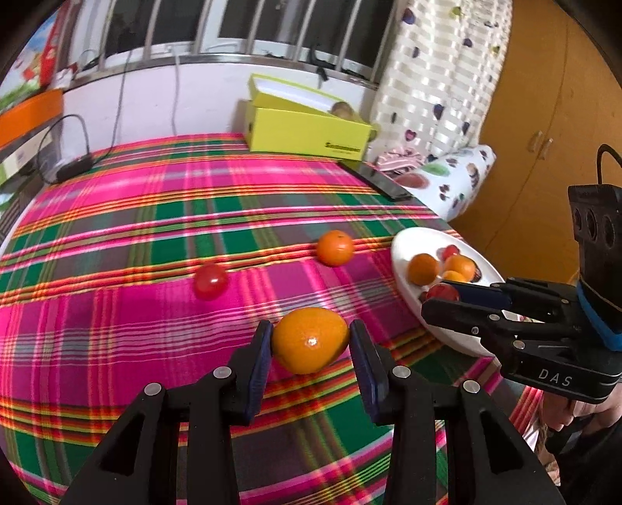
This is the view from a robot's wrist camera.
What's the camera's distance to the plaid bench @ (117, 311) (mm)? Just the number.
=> 146
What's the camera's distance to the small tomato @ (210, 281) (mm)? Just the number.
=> 170
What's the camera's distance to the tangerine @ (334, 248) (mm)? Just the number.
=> 223
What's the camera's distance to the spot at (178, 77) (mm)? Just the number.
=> 398
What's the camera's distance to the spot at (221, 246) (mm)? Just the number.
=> 228
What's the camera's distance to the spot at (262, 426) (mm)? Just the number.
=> 122
